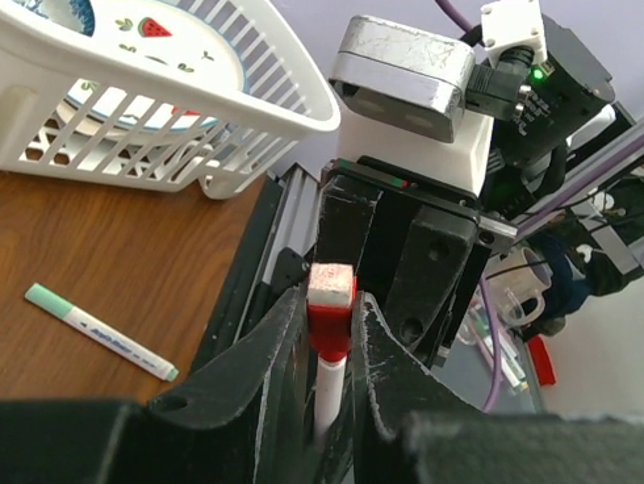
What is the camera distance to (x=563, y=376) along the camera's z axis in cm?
273.8

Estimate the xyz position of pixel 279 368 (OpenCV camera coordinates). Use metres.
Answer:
(-0.007, 0.022, 0.090)

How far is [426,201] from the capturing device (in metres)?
0.185

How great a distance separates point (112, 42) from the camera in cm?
54.3

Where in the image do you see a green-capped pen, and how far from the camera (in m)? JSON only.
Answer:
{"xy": [101, 330], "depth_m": 0.392}

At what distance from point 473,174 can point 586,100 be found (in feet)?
0.235

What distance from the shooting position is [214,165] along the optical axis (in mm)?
528

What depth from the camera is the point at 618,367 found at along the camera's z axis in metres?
2.488

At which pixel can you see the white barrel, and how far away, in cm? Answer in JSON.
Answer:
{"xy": [325, 392], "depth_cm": 17.7}

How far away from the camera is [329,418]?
7.48 inches

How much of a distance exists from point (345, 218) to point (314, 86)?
43.8 centimetres

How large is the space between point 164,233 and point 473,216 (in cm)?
38.6

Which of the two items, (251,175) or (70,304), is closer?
(70,304)

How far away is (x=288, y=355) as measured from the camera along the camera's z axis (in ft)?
0.318

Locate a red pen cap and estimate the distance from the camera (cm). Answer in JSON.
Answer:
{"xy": [330, 308], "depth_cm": 13.4}

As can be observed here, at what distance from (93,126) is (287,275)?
0.832 feet

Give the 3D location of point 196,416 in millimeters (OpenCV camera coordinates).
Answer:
(-16, 22, 67)

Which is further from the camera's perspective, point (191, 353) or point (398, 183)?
point (191, 353)

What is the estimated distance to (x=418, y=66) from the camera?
0.495 feet

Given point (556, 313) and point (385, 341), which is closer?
point (385, 341)
